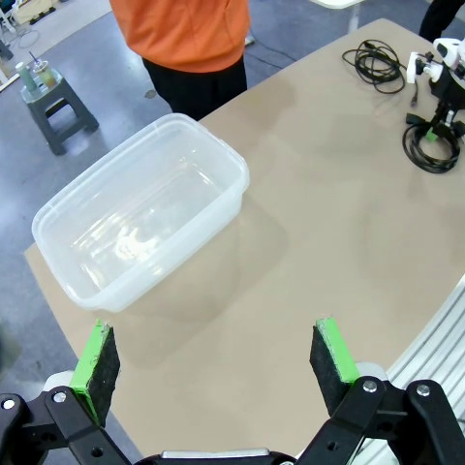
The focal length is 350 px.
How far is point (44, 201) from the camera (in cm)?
184.5
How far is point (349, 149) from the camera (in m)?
0.65
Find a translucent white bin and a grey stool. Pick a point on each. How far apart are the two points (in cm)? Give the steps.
Translucent white bin: at (150, 202), depth: about 64.3 cm
Grey stool: at (46, 101), depth: about 167.9 cm
Offset across the image: about 106.5 cm
Depth offset = 167.9 - 64.3 = 103.6 cm
Distance = sqrt(offset across the image^2 + depth offset^2) = sqrt(106.5^2 + 103.6^2) = 148.6 cm
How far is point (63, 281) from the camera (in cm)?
47.5
